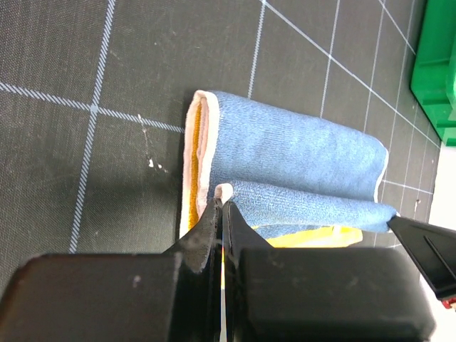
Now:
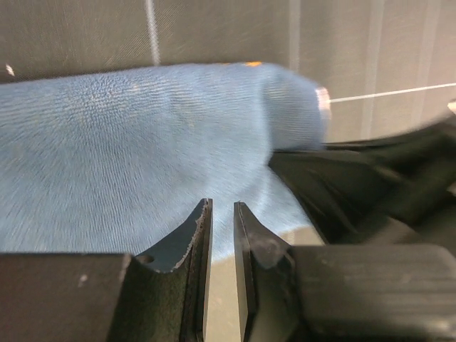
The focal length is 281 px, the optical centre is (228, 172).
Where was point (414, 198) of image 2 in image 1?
out of view
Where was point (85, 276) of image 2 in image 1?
on the gripper
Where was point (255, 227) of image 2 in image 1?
on the gripper
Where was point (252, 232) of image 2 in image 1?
on the gripper
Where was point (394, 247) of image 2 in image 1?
on the gripper
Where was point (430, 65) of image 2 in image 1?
[411, 173]
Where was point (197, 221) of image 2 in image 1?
on the gripper
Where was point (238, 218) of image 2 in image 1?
on the gripper
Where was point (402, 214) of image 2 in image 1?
out of view
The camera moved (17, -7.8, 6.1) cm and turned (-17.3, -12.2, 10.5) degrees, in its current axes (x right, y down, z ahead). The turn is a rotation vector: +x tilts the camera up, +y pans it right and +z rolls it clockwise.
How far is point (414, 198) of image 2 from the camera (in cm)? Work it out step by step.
Same point in image 1: out of view, so can't triangulate
Estimated depth ≈ 13.1 cm
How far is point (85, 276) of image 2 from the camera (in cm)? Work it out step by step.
Same point in image 1: it moves with the camera, so can't triangulate
Estimated depth ≈ 3.2 cm
